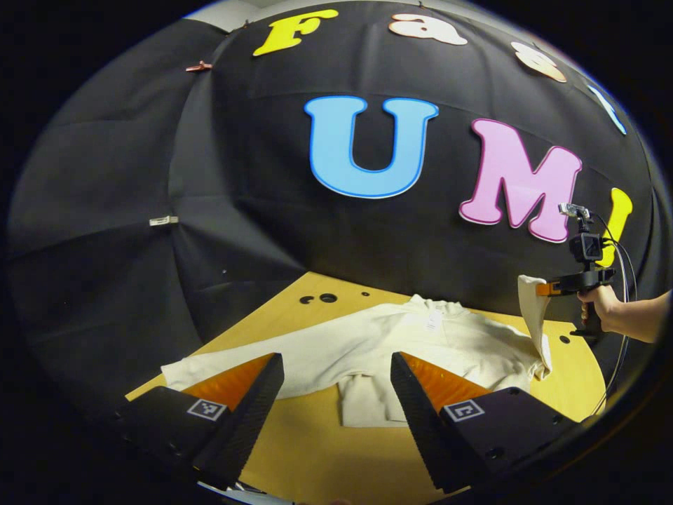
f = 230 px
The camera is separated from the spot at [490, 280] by 22 inches.
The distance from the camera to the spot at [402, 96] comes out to 16 inches.
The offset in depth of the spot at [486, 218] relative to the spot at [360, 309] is -6 inches.
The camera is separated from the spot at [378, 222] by 24 inches.
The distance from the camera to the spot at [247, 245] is 30 inches.
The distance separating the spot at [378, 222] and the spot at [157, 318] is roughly 33 inches.
